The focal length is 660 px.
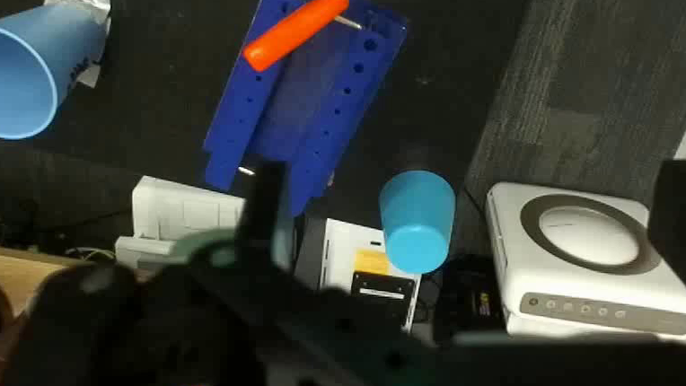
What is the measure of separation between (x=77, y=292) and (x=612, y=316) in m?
1.214

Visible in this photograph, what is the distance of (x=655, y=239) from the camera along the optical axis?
0.159 metres

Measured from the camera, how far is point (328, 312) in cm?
9.2

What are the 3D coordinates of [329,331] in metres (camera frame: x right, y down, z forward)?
(-0.002, 0.018, 0.088)

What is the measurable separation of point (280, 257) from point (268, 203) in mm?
12

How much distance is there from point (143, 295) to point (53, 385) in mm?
24

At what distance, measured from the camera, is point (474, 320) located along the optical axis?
1.384m

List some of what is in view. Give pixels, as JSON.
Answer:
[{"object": "white air purifier", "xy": [593, 232]}]

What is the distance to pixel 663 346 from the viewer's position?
0.095m

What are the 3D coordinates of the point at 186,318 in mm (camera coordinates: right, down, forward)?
(-26, 21, 113)

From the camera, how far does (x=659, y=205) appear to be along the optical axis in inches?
6.15

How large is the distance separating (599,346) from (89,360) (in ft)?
0.233

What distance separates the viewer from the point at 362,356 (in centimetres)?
8.4

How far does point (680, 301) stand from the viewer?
1.147 metres

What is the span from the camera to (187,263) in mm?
116
